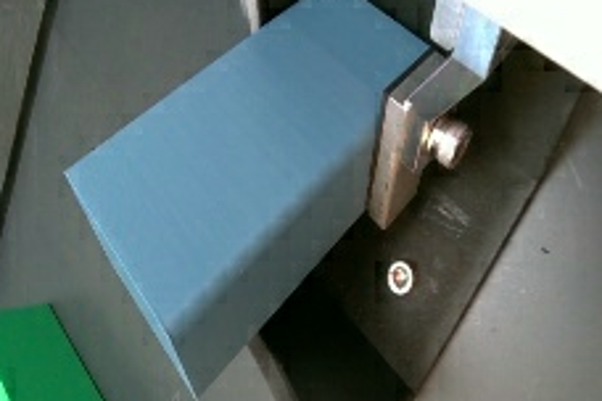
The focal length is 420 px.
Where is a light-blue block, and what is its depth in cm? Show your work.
Position in the image: (217, 201)
Edge pixels: (128, 285), (381, 98)
Size in pixels = √((381 − 128)² + (285 − 98)²) = 315 px
Physical size ≈ 8.3 cm
Depth = focal length × physical size / size in pixels = 420 × 8.3 / 315 = 11.1 cm
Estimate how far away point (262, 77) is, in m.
0.134
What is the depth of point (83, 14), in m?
0.290
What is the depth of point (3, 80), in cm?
31.7
